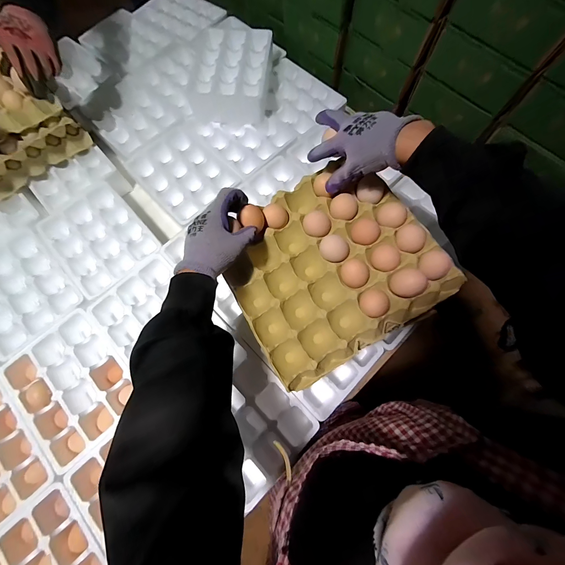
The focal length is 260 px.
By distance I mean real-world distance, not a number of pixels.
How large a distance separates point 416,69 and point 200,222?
2.164ft

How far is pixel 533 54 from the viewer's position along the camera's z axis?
1.535 ft

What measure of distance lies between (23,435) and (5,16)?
2.523 feet

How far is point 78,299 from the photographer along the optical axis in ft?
1.82

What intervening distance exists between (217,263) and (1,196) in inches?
27.05

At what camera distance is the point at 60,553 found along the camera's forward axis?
0.43 m

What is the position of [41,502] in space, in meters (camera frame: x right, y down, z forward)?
(-0.415, 0.381, 0.458)

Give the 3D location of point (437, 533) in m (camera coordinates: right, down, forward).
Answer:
(0.084, 0.135, 0.143)

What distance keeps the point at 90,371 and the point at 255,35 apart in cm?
91.6

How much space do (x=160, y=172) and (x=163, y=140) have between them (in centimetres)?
10.1

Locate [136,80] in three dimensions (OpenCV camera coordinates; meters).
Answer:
(-0.429, -0.594, 0.772)

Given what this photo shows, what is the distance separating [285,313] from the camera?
1.301 feet

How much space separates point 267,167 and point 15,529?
2.769 ft

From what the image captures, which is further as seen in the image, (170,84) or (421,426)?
(170,84)

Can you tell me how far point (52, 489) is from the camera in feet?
1.51

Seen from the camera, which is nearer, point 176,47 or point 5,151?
point 5,151

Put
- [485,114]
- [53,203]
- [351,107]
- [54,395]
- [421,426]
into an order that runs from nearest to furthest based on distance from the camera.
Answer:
[421,426], [54,395], [485,114], [53,203], [351,107]

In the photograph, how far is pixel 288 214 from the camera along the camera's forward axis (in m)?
0.44

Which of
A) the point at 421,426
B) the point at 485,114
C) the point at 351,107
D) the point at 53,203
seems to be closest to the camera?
the point at 421,426

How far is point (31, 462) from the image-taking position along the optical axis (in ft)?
1.56

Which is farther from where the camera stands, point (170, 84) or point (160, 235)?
point (170, 84)

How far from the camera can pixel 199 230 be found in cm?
33.4

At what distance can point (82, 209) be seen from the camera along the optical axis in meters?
0.65
